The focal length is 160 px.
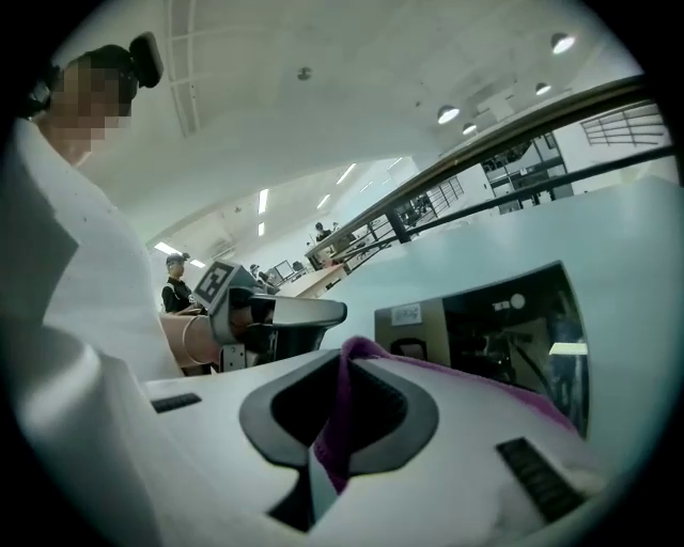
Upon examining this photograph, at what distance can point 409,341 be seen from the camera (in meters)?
0.114

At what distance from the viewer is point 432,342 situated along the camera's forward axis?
102mm

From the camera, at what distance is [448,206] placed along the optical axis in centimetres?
415.0

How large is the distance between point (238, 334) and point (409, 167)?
211.42 inches

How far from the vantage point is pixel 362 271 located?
0.723 meters

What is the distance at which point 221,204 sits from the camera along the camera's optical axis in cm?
174.4

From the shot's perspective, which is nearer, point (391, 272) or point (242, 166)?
point (391, 272)

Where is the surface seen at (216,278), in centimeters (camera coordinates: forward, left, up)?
(16.5, 15.3, -1.1)

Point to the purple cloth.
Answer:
(331, 427)

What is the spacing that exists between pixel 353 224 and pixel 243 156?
1.954 meters

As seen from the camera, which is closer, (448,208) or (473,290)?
(473,290)

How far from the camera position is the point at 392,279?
46.9 centimetres

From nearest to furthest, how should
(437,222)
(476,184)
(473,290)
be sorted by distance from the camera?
1. (473,290)
2. (437,222)
3. (476,184)

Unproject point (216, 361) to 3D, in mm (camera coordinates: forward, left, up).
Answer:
(164, 169, -122)

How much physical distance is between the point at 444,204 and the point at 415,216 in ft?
4.908

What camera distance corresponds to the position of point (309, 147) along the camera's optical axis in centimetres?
216.7

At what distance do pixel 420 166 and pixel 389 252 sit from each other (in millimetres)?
4783

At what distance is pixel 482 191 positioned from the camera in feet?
13.980
